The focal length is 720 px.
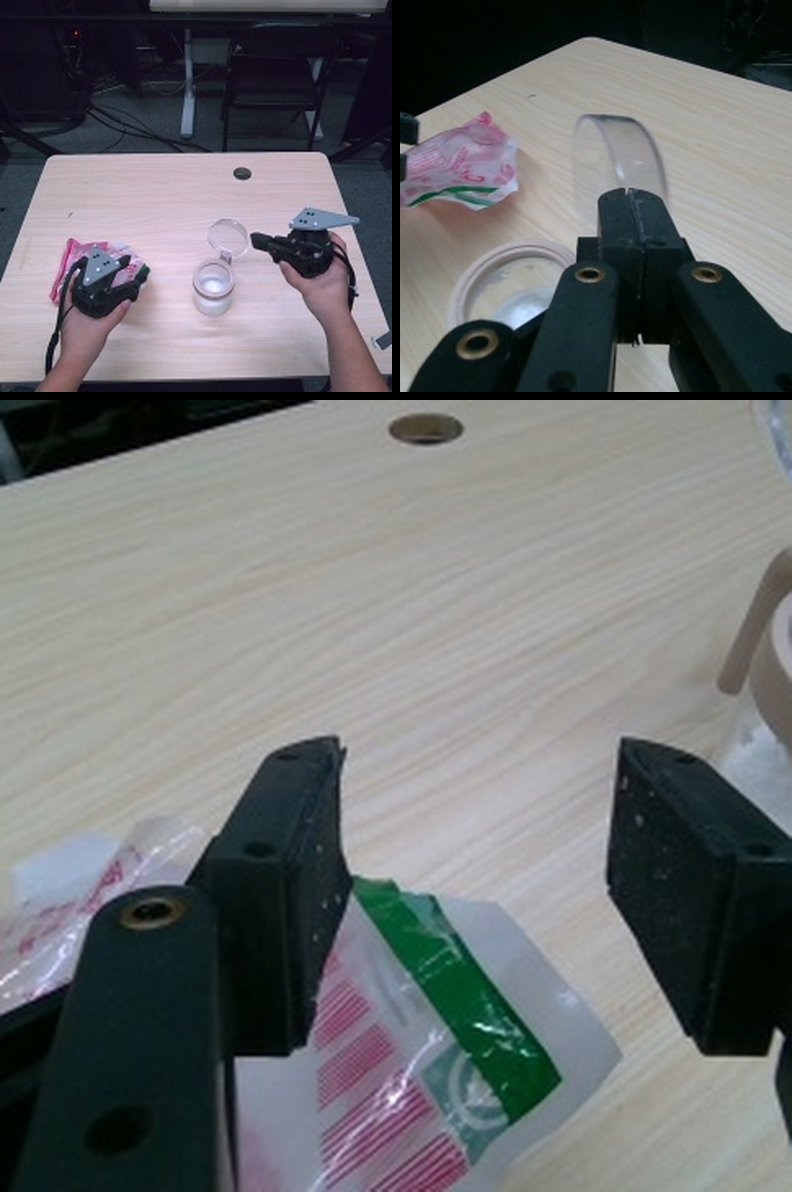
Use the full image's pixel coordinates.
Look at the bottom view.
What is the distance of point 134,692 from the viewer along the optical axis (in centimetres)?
31.1

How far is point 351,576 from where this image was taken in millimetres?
362

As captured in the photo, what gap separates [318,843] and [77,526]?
0.387 metres

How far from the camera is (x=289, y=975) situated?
79mm

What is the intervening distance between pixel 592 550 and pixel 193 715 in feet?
0.726

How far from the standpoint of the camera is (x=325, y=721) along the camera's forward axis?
295 mm

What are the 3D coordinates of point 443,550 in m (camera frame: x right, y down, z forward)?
(0.025, -0.129, 0.375)

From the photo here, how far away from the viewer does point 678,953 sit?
88mm

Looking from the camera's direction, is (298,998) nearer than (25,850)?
Yes

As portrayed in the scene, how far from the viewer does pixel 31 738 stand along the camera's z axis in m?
0.296

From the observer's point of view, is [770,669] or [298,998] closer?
[298,998]

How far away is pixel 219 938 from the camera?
0.073 m

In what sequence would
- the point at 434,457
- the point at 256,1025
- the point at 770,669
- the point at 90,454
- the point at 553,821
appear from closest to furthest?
the point at 256,1025 < the point at 770,669 < the point at 553,821 < the point at 434,457 < the point at 90,454

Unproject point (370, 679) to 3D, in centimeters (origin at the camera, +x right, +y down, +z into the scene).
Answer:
(-1.0, -5.1, 31.2)

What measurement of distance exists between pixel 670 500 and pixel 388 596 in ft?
0.606

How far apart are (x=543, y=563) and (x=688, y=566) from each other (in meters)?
0.074

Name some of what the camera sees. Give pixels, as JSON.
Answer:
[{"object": "beige hinge strap", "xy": [760, 612]}, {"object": "packet", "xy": [443, 1044]}]

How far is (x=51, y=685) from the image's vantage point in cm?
31.6
